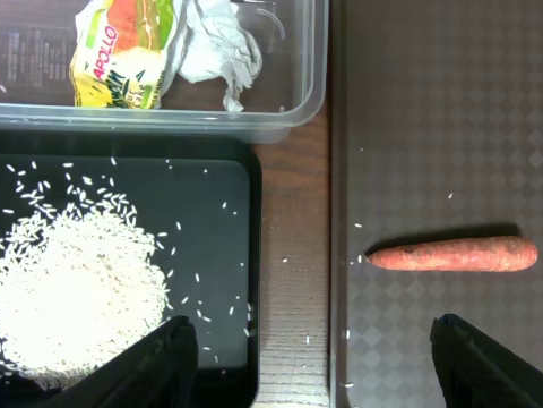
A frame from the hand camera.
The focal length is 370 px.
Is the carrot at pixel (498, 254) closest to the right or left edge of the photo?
right
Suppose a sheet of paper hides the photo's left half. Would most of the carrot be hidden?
no
